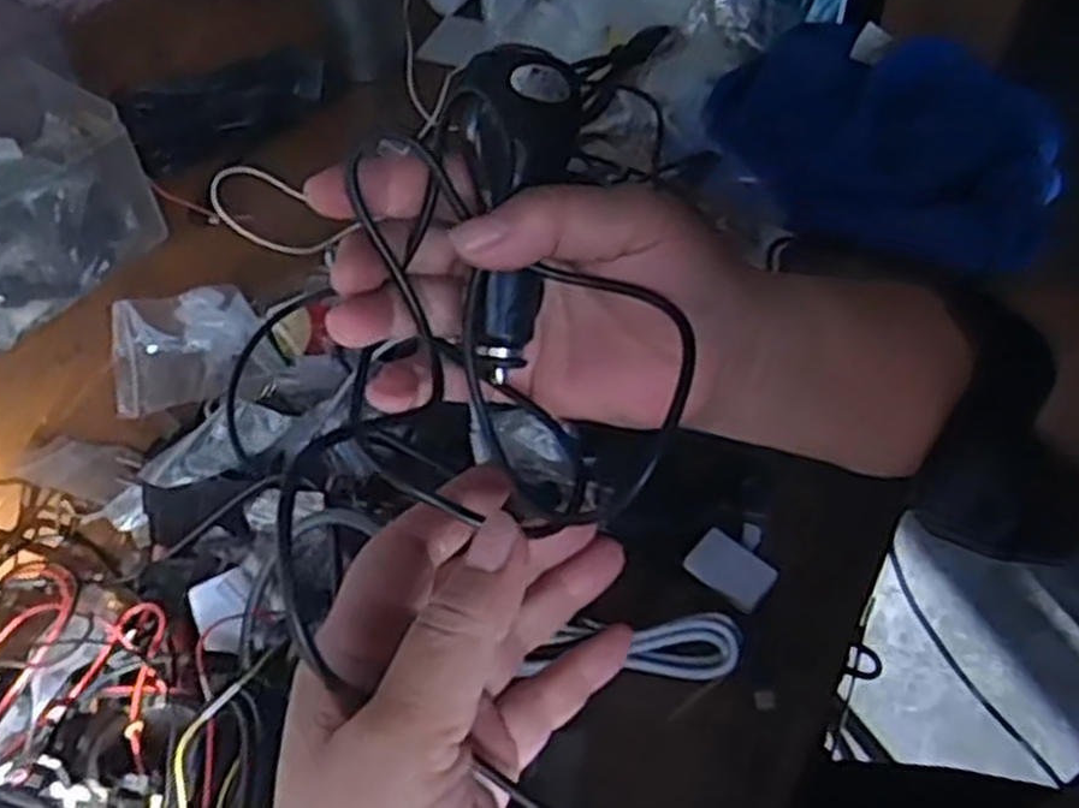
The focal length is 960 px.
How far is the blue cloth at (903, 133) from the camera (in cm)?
56.4
